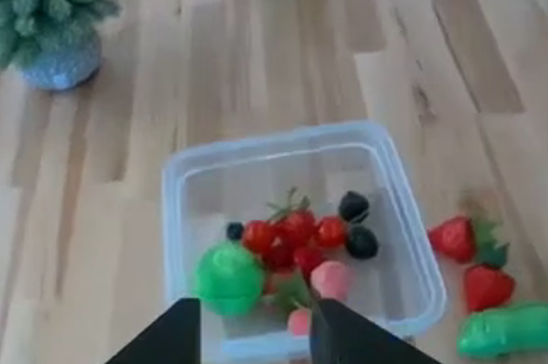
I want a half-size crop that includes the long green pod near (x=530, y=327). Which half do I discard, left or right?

Left.

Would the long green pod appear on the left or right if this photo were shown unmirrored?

Right.

